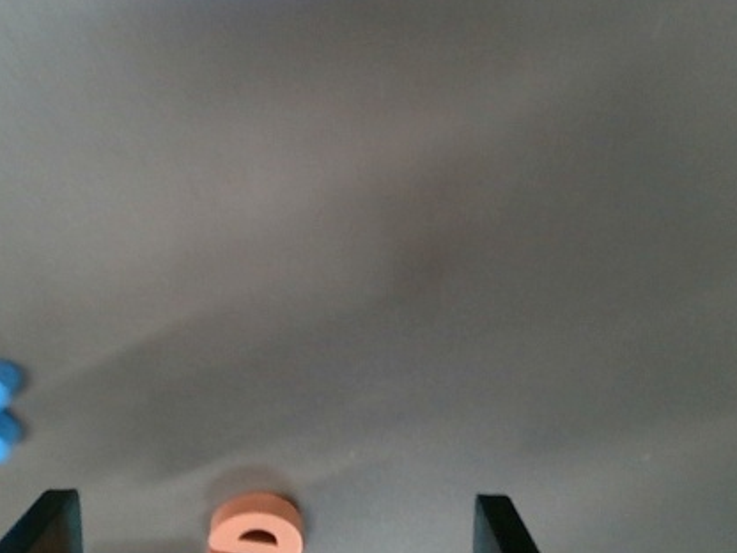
The surface at (286,433) lies at a distance from the surface at (546,498) of about 78 mm.
The camera's distance to the surface at (286,433) comes out to 178 mm.
The 3D distance between the surface at (172,311) and the surface at (218,256) comes to 18 mm.
The surface at (15,144) lies at roughly 138 mm from the camera.
The depth of the surface at (546,498) is 199 mm.
Measured from the camera, the farther of the surface at (248,521) and the surface at (218,256) is the surface at (248,521).
In this photo, of the surface at (172,311) and the surface at (385,545), the more distant one is the surface at (385,545).
The estimated distance from the surface at (15,144) to the surface at (385,545) is 144 mm.
